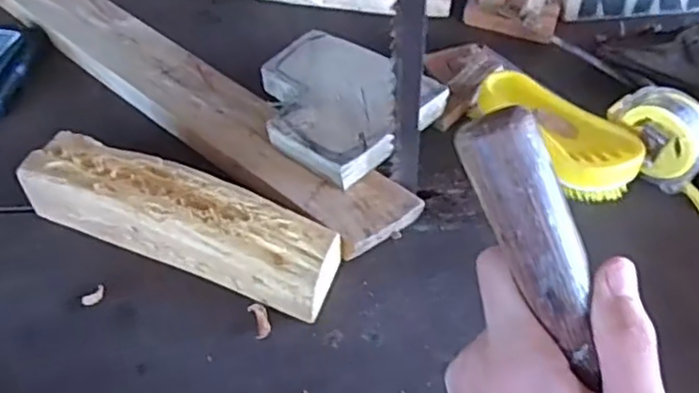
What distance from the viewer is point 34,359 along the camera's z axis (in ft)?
1.237

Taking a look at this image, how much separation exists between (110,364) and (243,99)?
211 mm

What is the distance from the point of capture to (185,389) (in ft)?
1.197

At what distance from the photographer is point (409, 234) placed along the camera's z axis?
440 mm

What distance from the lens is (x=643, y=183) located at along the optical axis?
1.534 ft

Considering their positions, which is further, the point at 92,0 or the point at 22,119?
the point at 92,0

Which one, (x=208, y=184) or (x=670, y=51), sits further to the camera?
(x=670, y=51)

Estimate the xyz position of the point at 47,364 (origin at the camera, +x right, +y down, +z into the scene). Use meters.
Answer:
(-0.173, 0.096, 0.374)

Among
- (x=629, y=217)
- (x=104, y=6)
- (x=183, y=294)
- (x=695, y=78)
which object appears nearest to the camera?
(x=183, y=294)

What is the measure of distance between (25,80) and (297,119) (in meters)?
0.246

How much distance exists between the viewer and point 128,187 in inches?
16.01

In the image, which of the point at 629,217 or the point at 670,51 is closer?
the point at 629,217

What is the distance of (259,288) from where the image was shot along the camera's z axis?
39.3 centimetres

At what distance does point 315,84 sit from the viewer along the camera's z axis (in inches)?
18.43

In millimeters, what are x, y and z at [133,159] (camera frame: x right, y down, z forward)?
(-142, -24, 427)

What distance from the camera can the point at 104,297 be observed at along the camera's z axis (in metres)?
0.403

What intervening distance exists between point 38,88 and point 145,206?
0.212 meters

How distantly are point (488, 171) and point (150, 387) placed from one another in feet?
0.772

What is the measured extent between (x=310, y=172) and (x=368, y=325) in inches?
4.36

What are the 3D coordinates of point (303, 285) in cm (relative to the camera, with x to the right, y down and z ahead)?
(-2.7, 5.1, 37.9)

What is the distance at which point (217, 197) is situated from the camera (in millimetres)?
407

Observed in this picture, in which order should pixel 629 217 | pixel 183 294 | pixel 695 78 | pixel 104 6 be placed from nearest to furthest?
pixel 183 294 < pixel 629 217 < pixel 695 78 < pixel 104 6
